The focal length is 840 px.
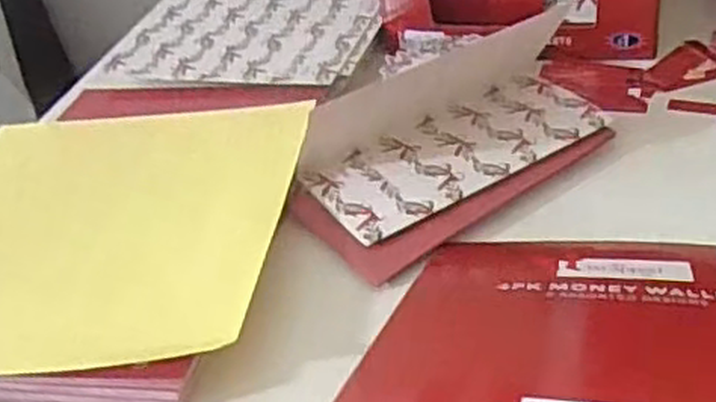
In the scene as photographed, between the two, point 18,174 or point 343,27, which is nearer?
point 18,174

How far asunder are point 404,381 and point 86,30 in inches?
31.53

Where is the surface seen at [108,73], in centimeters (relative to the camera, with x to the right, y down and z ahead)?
(-17.5, -9.0, 63.0)

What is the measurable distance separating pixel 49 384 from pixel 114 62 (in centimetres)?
29.6

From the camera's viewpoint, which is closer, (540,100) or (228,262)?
(228,262)

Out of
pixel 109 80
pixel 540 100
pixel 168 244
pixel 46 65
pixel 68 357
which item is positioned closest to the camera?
pixel 68 357

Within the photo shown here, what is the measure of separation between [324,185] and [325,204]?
20 millimetres

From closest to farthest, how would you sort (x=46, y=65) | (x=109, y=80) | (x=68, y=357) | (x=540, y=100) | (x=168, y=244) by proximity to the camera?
(x=68, y=357) → (x=168, y=244) → (x=540, y=100) → (x=109, y=80) → (x=46, y=65)

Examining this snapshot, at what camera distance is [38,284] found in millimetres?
453

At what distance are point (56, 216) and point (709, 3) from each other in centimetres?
50.0

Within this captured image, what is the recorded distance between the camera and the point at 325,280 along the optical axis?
0.43 metres

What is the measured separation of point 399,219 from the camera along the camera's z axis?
0.46 meters

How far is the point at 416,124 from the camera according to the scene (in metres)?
0.53

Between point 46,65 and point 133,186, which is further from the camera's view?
point 46,65

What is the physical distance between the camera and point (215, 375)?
15.37 inches

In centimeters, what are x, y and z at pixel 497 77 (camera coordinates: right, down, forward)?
(9.1, -8.0, 53.9)

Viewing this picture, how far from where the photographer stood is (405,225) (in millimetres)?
454

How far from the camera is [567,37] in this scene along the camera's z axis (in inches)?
23.30

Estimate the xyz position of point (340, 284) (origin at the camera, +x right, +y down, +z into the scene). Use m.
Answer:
(-0.008, 0.043, 0.430)

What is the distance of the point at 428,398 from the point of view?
28.3 cm

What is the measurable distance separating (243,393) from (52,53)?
0.68 meters

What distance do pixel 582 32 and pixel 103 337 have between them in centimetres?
37.5

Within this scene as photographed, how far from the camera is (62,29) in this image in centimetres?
99.0
